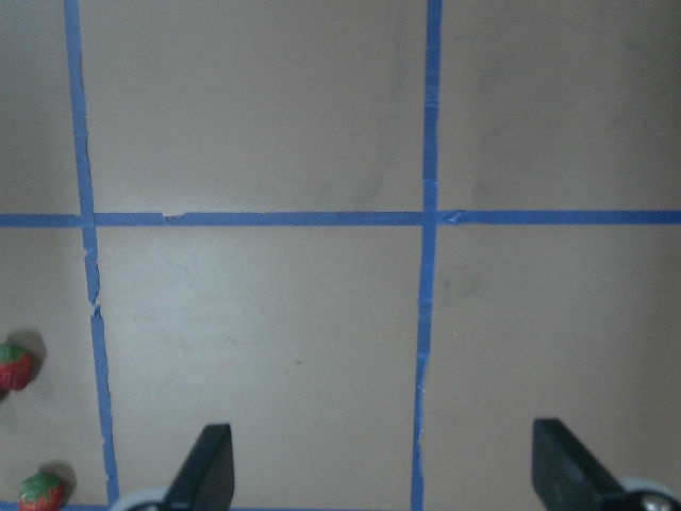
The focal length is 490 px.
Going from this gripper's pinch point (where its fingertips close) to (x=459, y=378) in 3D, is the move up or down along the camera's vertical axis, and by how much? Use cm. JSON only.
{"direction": "down", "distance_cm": 3.3}

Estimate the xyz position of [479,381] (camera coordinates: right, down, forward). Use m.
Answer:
(0.103, 0.093, 0.370)

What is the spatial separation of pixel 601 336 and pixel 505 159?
150 millimetres

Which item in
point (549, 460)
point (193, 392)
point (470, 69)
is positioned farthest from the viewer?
point (193, 392)

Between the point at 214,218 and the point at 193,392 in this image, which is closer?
the point at 214,218

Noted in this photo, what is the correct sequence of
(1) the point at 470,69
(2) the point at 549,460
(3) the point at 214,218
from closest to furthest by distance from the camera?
(2) the point at 549,460 < (1) the point at 470,69 < (3) the point at 214,218

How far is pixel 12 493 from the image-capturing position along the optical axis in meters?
0.396

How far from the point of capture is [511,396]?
37.2cm

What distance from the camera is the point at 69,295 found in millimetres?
364

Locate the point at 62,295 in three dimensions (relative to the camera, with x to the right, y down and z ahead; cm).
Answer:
(-20.6, 2.8, 36.4)

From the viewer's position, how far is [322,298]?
36.1cm

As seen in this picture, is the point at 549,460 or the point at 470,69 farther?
the point at 470,69

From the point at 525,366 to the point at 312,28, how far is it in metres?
0.283

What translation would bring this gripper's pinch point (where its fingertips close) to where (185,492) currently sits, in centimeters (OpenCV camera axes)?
(-4.7, -0.5, -5.0)

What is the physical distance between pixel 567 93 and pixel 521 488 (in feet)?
0.972

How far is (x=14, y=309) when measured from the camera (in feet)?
1.202

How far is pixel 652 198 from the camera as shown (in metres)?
0.342

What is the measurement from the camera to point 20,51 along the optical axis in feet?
1.091

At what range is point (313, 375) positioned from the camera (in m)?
0.372

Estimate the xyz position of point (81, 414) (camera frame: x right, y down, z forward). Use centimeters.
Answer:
(-20.2, 12.2, 38.1)

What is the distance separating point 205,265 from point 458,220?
0.183 m

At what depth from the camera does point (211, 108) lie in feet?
1.106

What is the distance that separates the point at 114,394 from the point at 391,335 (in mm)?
216

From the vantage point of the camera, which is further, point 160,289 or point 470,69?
point 160,289

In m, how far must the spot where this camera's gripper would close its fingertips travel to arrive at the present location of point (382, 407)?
0.223

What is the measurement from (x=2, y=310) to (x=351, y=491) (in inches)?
11.79

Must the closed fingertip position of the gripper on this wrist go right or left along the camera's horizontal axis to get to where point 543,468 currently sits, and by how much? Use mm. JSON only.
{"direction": "right", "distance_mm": 44}
